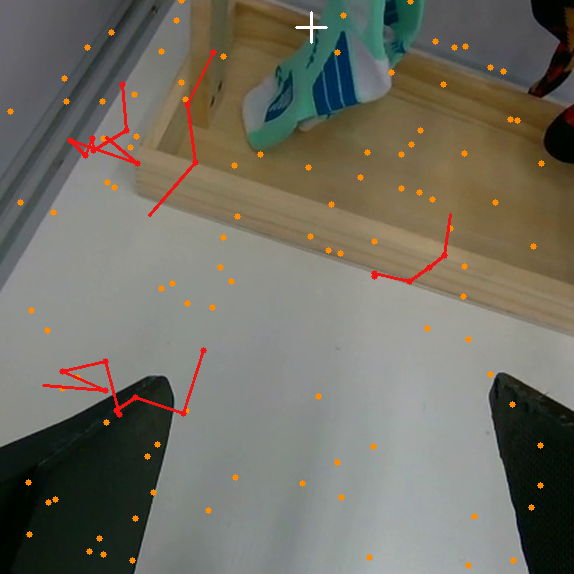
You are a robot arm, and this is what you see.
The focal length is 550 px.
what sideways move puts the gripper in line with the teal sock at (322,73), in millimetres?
Left 4 millimeters
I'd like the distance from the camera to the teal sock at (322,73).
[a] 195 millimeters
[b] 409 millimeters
[b]
